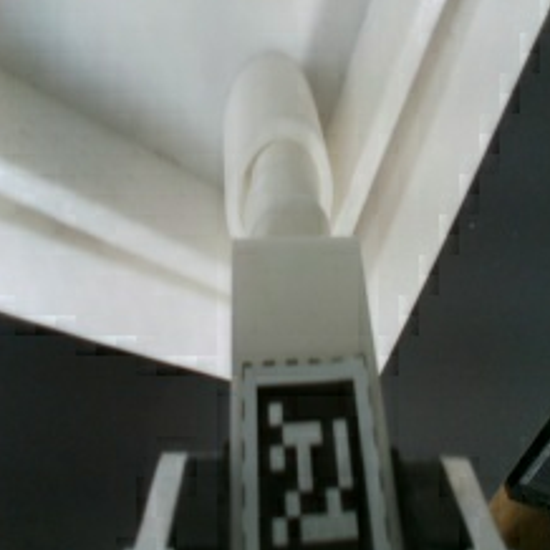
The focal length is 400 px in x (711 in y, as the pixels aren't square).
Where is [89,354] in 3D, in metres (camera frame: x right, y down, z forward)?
(-0.079, 0.019, 0.171)

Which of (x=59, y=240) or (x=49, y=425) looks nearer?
(x=59, y=240)

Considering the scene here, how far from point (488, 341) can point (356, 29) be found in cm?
12.6

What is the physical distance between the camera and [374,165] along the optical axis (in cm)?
12.0

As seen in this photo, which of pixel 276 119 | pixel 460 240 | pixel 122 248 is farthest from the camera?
pixel 460 240

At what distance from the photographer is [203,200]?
0.458 ft

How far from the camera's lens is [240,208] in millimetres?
102

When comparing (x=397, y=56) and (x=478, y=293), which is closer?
(x=397, y=56)

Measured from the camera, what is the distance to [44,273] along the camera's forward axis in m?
0.121

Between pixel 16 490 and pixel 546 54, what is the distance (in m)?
0.255

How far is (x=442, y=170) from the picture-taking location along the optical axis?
122mm

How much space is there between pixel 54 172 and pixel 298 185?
0.073 metres

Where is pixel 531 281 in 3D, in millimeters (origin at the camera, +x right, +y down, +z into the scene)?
(122, 2, 189)

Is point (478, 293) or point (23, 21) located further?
point (478, 293)

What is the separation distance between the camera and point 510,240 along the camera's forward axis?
0.178 metres

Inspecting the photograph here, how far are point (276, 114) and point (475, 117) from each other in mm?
60

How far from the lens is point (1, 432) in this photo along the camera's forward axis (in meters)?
0.181

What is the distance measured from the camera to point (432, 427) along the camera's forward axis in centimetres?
22.3

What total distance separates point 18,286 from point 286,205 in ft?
0.283

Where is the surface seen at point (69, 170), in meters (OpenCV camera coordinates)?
(-0.061, -0.017, 0.119)

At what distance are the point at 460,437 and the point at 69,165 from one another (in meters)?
0.214

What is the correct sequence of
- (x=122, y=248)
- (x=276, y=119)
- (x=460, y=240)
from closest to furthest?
(x=276, y=119)
(x=122, y=248)
(x=460, y=240)

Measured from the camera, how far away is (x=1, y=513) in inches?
7.96
